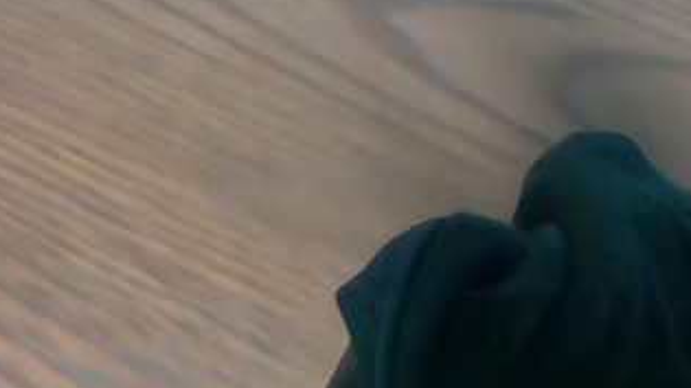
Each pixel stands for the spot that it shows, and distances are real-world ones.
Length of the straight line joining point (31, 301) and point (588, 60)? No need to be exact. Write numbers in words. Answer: Two hundred forty-eight millimetres
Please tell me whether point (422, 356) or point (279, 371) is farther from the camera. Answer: Point (279, 371)
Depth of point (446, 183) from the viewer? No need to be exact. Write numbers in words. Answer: Two hundred eighty-eight millimetres
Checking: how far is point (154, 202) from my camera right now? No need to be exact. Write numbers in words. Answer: Two hundred eighty millimetres
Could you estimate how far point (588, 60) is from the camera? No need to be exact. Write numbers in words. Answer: Three hundred fifteen millimetres
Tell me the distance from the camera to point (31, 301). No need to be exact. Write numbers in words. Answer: Two hundred sixty-five millimetres
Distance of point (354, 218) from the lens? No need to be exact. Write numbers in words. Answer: Two hundred eighty-one millimetres
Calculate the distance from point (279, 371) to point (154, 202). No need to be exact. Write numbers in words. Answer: Eighty millimetres
